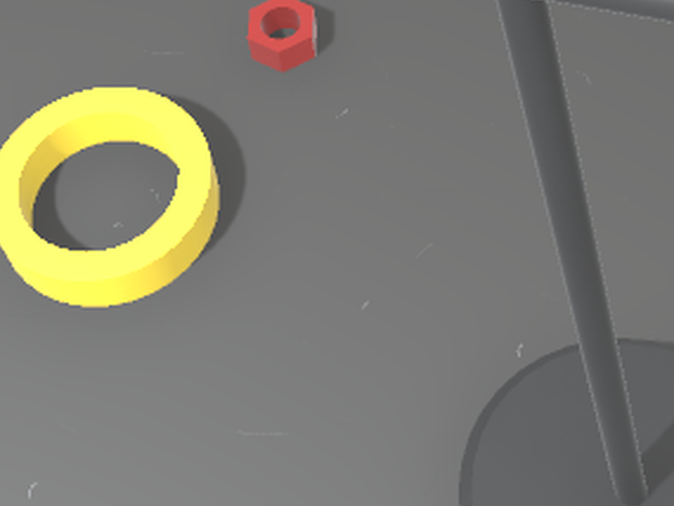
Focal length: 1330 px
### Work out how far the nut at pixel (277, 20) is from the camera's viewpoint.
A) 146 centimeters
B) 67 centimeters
B)

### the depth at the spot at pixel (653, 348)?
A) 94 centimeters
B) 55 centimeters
B)

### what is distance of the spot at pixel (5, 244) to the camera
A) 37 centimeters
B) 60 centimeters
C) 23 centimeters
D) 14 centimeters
B)

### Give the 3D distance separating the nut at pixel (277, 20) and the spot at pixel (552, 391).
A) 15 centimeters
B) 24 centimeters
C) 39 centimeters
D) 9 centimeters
B)

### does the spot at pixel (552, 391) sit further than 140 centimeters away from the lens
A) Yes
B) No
B)

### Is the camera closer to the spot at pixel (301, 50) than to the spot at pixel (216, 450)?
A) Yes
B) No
B)

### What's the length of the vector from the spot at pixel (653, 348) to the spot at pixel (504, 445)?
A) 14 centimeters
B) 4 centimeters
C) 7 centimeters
C)

